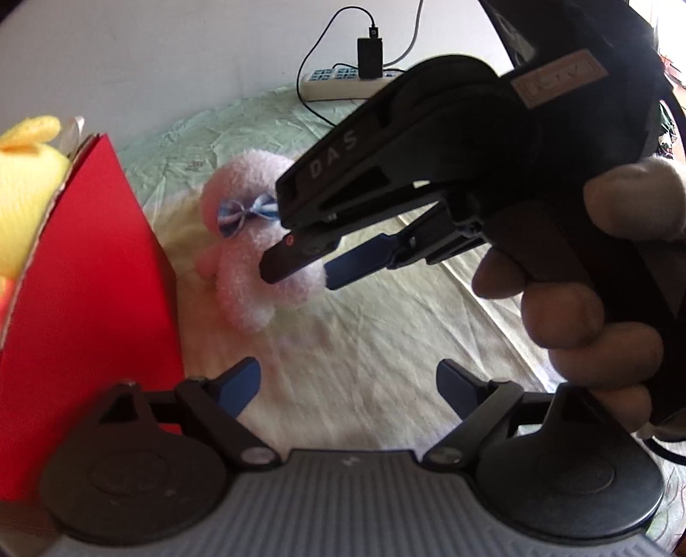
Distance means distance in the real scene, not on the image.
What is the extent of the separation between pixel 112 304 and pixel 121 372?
3.1 cm

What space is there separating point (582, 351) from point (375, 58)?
0.470m

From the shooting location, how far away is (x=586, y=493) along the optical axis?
0.038m

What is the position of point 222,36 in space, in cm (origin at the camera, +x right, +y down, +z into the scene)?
(-22.8, -43.3, 39.3)

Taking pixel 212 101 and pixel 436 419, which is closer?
pixel 436 419

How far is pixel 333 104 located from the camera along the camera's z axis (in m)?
0.428

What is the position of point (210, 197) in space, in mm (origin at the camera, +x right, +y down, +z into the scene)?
(-94, -57, 189)

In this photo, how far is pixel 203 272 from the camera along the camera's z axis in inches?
8.11

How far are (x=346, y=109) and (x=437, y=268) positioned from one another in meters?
0.319

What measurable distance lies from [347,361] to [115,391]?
12.5 centimetres

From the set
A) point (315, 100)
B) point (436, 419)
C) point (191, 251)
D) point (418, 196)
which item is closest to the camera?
point (418, 196)

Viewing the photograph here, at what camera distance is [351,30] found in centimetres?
47.1

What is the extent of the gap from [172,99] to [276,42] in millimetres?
215

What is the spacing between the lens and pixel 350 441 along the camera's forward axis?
0.147m

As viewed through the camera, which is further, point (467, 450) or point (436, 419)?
point (436, 419)

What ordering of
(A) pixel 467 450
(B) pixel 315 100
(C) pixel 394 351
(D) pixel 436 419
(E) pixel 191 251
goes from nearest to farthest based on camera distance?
(A) pixel 467 450
(D) pixel 436 419
(C) pixel 394 351
(E) pixel 191 251
(B) pixel 315 100

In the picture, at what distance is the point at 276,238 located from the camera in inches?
7.21

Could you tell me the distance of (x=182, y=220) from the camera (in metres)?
0.269

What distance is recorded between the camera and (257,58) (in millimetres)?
454

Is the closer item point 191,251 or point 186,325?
point 186,325

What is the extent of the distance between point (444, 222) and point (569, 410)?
9.9 centimetres

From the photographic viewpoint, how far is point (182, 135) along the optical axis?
41.7 centimetres

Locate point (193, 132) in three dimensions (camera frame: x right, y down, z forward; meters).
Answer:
(-0.254, -0.241, 0.418)
